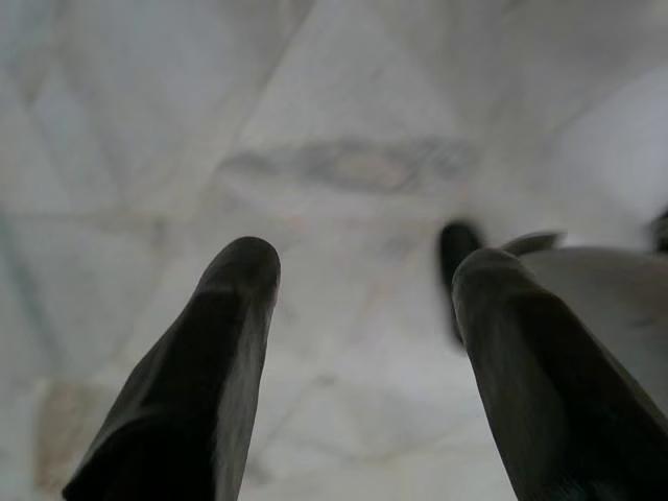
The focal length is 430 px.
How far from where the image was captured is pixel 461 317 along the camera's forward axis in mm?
96

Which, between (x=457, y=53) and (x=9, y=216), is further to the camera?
(x=9, y=216)

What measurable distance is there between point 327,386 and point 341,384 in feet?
0.085

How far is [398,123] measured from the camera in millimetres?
611

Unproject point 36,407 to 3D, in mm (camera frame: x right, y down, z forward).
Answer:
(-622, 329, 864)

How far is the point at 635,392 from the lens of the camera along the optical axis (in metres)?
0.062

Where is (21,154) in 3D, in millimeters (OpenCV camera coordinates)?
(-629, -184, 835)

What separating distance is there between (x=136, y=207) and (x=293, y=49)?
0.413 m

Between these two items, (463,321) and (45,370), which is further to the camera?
(45,370)

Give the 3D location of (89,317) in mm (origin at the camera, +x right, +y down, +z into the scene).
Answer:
(-493, 139, 832)

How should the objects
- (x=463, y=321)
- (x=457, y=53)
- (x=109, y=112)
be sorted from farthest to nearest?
(x=109, y=112), (x=457, y=53), (x=463, y=321)

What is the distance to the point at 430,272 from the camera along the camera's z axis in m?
0.646

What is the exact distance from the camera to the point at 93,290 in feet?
2.714

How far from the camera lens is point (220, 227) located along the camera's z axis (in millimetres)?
703

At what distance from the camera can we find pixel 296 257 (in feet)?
2.211

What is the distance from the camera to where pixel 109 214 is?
0.806 m

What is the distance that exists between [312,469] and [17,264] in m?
0.708

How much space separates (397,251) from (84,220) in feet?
2.011

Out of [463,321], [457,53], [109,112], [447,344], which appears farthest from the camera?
[109,112]

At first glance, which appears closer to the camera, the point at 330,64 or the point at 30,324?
the point at 330,64

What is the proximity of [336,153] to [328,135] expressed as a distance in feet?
0.099

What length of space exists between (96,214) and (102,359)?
28.8 centimetres

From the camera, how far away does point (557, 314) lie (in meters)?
0.069
